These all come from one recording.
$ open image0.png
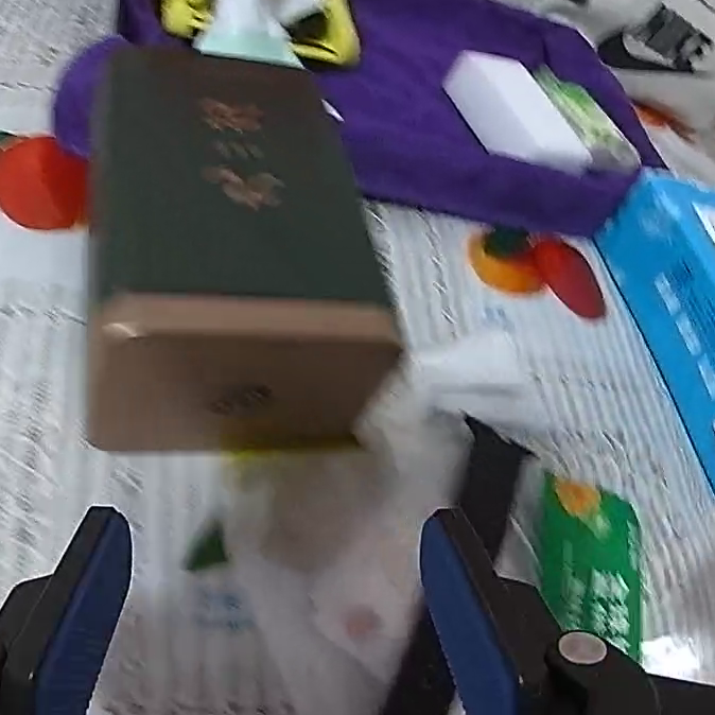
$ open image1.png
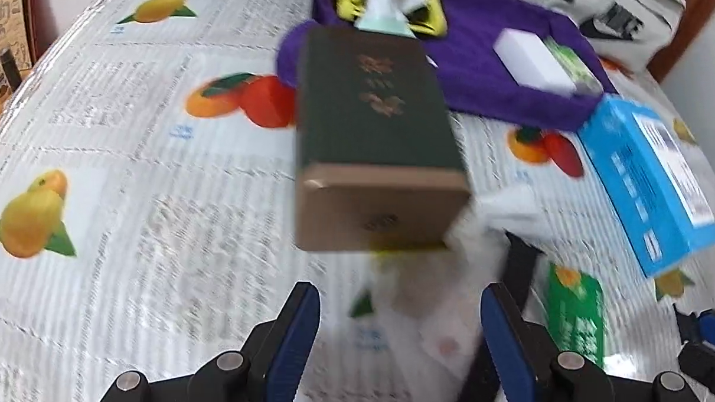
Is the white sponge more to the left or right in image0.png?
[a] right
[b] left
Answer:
a
